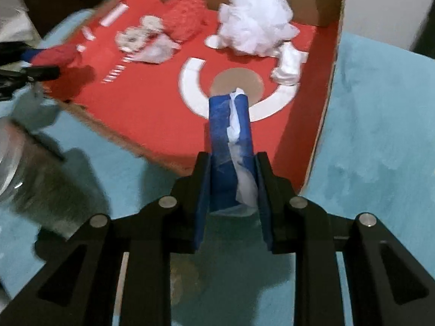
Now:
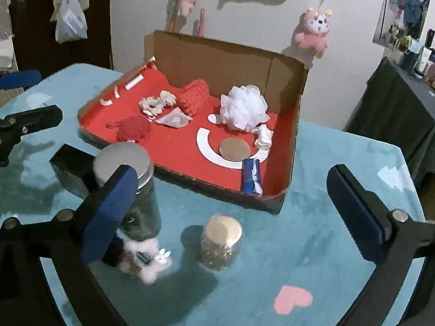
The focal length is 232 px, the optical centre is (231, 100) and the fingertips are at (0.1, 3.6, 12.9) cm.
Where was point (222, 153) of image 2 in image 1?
[214, 95]
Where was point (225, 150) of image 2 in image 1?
[218, 91]
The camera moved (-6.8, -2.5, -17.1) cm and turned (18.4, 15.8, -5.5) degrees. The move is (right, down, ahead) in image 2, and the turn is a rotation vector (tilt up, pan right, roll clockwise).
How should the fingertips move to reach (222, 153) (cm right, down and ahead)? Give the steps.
In image 1: (214, 95)
Lens distortion: small
Without the rotation = (214, 95) rotated by (-18.4, -15.8, 5.5) degrees = (140, 169)
Disparity in x = 140 - 222 = -82 px
Pixels from centre = 140 - 231 = -91 px
Depth = (focal length * move right - pixels from centre * move ahead) / disparity = (232 * (-6.8) - (-91) * (-17.1)) / (-82) = (-1577.6 - 1556.1) / (-82) = -3133.7 / (-82) = 38.2 cm
Right of the camera ~ -1.5 cm
Down from the camera ~ 8.9 cm
Offset = (right, down, depth) - fingertips = (-1.5, 8.9, 38.2) - (0.1, 3.6, 12.9) = (-1.6, 5.3, 25.3) cm
If I closed now, would that point be between the fingertips? no
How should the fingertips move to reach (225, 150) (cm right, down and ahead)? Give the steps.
In image 1: (218, 91)
Lens distortion: small
Without the rotation = (218, 91) rotated by (-18.4, -15.8, 5.5) degrees = (146, 165)
Disparity in x = 146 - 225 = -79 px
Pixels from centre = 146 - 231 = -85 px
Depth = (focal length * move right - pixels from centre * move ahead) / disparity = (232 * (-6.8) - (-85) * (-17.1)) / (-79) = (-1577.6 - 1453.5) / (-79) = -3031.1 / (-79) = 38.4 cm
Right of the camera ~ -1.1 cm
Down from the camera ~ 8.5 cm
Offset = (right, down, depth) - fingertips = (-1.1, 8.5, 38.4) - (0.1, 3.6, 12.9) = (-1.2, 4.9, 25.5) cm
If I closed now, would that point be between the fingertips? no
